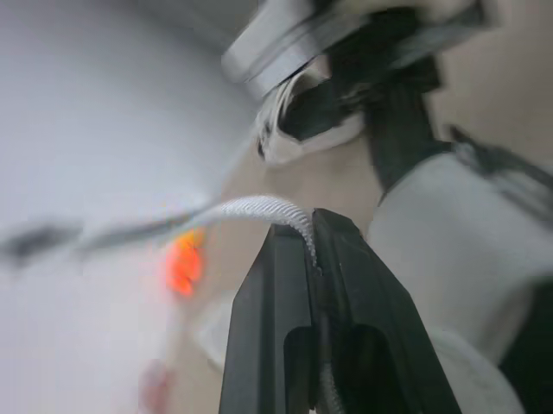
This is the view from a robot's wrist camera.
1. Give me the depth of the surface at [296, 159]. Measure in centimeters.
49.6 cm
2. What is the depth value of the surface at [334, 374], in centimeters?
6.2 cm
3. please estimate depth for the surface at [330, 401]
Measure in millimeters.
61 mm
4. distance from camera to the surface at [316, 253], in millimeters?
76 mm
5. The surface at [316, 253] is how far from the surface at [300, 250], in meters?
0.004 m
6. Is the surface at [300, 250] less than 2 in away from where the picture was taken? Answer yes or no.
No
